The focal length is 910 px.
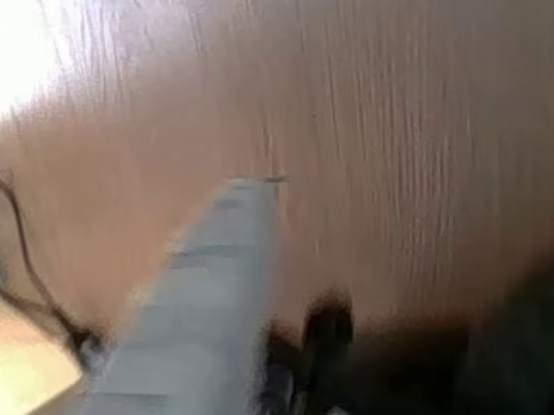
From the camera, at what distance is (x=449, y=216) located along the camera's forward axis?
56.6cm

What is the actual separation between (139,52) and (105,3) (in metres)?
0.05

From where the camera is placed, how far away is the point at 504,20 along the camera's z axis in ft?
1.51

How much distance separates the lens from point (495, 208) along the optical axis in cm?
53.0

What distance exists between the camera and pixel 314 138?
638mm

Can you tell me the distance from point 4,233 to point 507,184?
102.3cm

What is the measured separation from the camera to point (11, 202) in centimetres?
128.9

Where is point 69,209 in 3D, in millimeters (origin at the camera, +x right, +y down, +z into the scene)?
(-242, 4, 1110)

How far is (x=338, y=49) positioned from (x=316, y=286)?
0.750 ft

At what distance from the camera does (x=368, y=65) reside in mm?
558

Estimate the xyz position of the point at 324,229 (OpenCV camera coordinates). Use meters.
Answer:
(0.039, 0.017, 0.687)

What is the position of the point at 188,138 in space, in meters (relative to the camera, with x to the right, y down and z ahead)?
(-0.072, -0.058, 0.786)

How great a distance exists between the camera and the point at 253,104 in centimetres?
68.0

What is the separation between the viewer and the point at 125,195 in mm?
949

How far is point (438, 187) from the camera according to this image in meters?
0.56
